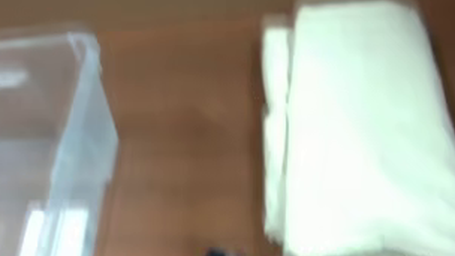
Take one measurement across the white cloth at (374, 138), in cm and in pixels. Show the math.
Physical span ≈ 18.3 cm
Endpoints: (267, 172), (448, 116)
Span in the image = √((448 - 267)² + (172 - 116)²) = 189 px
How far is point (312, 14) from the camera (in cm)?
57.4
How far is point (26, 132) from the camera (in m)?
0.59
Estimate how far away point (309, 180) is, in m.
0.44
